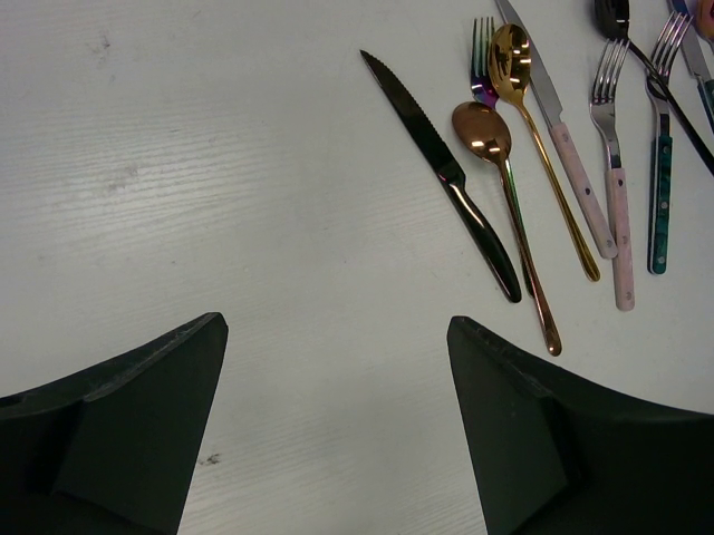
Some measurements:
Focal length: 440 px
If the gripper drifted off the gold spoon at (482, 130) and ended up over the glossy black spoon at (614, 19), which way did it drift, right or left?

right

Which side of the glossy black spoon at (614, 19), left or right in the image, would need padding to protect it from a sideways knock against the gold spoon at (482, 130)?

left

